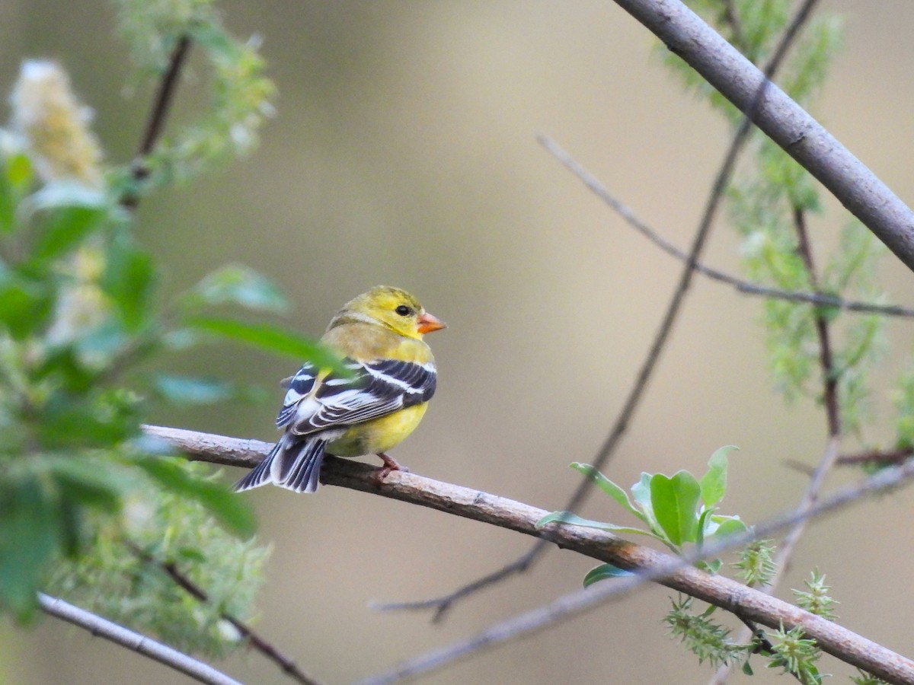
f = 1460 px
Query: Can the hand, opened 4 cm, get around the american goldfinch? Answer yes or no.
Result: no
